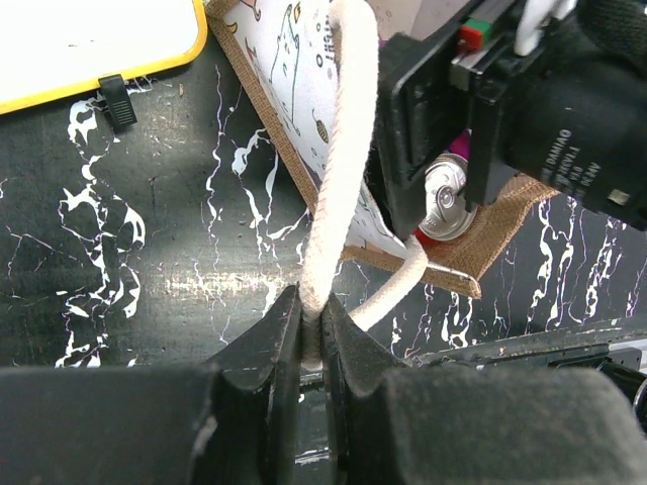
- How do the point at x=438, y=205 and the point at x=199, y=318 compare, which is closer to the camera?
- The point at x=438, y=205 is closer.
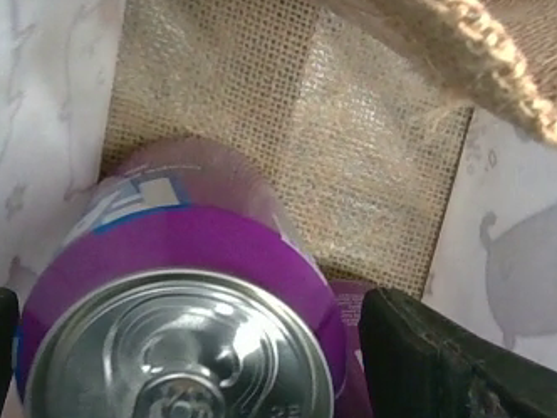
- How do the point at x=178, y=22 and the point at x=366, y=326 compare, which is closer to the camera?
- The point at x=366, y=326 is closer.
